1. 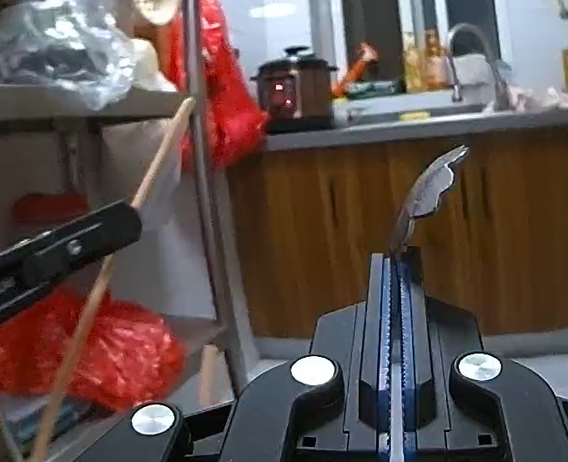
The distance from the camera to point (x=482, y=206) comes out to 1.43 metres.
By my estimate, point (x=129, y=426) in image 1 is 0.07 metres from the camera.
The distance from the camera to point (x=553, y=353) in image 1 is 1.44 metres.
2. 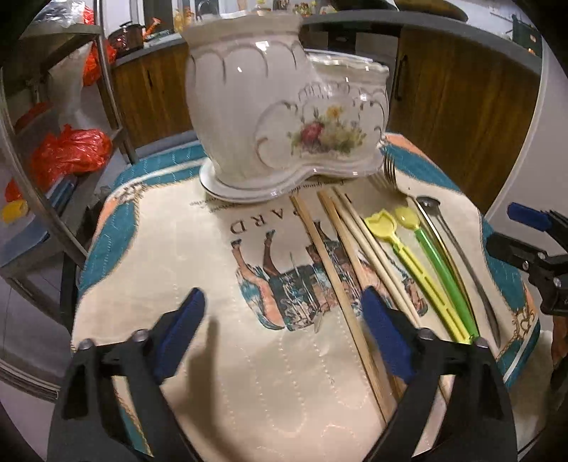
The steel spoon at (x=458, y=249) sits 0.15 metres from the camera.
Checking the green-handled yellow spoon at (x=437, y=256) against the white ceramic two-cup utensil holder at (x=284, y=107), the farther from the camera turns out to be the green-handled yellow spoon.
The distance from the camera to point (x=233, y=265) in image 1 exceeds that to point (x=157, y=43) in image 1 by 0.50 metres.
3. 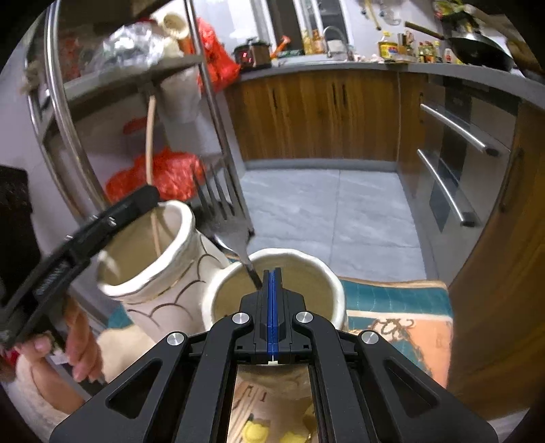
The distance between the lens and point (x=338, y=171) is 1.46 metres.
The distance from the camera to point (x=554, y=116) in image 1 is 1.27 metres.
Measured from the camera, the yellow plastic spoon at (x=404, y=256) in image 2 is 0.14 metres away.
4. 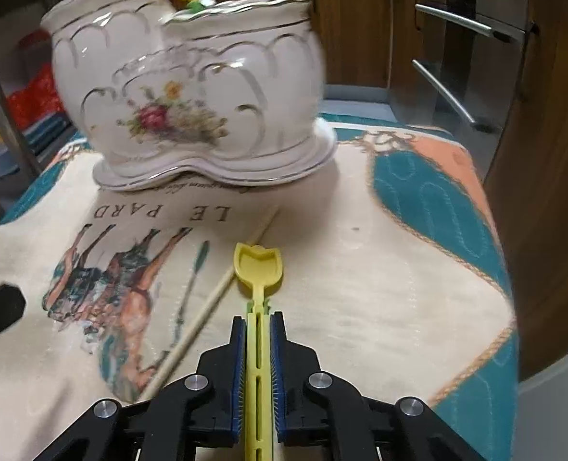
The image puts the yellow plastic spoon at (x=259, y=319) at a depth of 0.12 metres.
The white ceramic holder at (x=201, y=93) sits 0.13 metres from the camera.
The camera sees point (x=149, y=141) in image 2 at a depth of 1.25 metres.
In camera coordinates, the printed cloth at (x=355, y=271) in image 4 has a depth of 0.15 metres.
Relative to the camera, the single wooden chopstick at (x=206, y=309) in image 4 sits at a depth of 0.13 metres.
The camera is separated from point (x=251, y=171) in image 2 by 0.16 metres.
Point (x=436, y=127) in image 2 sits 0.40 metres from the camera.
